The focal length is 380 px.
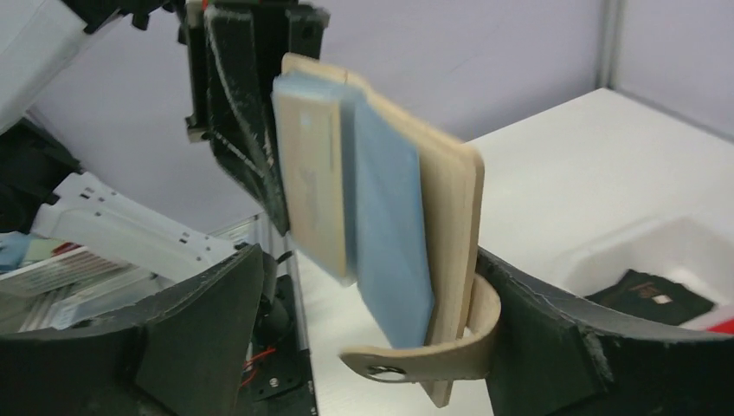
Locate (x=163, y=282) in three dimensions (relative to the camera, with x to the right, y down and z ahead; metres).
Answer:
(-0.396, 0.144, 0.730)

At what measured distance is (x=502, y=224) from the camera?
22.97 inches

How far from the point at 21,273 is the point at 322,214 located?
0.885 m

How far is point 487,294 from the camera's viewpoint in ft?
0.365

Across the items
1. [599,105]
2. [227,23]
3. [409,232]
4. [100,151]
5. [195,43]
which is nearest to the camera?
[409,232]

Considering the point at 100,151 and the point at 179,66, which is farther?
the point at 100,151

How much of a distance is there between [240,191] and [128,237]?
1.242ft

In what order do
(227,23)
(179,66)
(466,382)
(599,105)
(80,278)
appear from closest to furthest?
(227,23) < (466,382) < (179,66) < (599,105) < (80,278)

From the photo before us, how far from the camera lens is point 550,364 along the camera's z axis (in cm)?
7.8

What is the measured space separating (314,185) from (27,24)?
0.253 meters

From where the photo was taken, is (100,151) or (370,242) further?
(100,151)

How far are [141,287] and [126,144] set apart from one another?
0.922 ft

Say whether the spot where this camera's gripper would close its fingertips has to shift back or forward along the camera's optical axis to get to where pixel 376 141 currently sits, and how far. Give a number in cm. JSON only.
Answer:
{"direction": "back", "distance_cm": 2.9}

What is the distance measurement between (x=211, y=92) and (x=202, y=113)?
0.027 m

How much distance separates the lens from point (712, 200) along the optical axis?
50.4cm

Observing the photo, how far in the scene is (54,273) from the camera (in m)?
0.774

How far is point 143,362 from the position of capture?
0.226ft

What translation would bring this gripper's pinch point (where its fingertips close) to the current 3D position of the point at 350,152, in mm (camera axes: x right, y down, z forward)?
(-4, -39, 0)

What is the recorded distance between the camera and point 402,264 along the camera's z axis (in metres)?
0.122

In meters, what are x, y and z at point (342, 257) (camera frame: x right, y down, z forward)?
(-0.011, 0.023, 0.177)

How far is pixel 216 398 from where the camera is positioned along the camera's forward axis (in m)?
0.102

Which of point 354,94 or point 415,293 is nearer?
point 415,293

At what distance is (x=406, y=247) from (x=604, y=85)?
880mm

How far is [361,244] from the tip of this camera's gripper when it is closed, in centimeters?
1.1

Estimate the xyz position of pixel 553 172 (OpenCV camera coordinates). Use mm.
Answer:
(320, -62, 633)

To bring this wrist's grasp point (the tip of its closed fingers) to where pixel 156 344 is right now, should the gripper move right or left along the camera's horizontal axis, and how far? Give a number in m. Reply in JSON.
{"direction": "left", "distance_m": 0.040}

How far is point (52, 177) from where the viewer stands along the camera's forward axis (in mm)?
372
